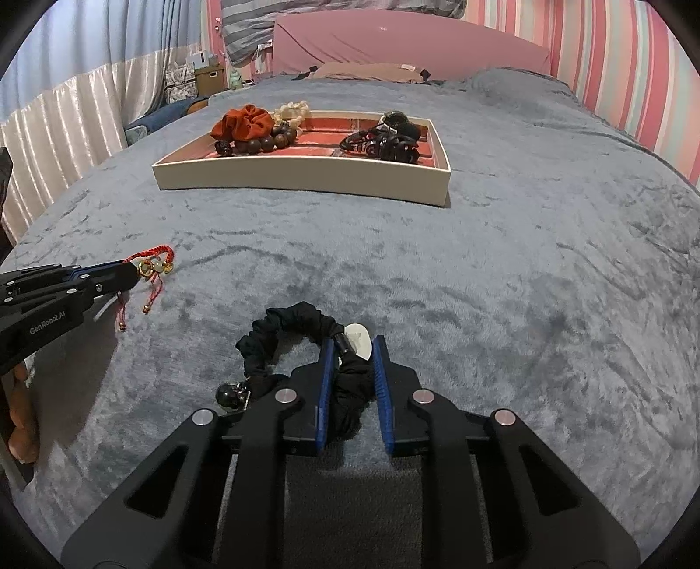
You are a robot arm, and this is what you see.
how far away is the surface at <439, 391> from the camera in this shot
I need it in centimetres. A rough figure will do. Approximately 12 centimetres.
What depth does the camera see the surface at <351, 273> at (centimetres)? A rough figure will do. Approximately 16 centimetres.
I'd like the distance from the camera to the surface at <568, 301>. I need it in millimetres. Approximately 146 millimetres.
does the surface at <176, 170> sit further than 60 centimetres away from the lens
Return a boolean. False
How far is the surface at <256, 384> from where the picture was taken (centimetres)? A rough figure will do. Approximately 11 centimetres.
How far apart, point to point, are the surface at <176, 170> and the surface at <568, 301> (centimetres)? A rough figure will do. Approximately 39 centimetres.
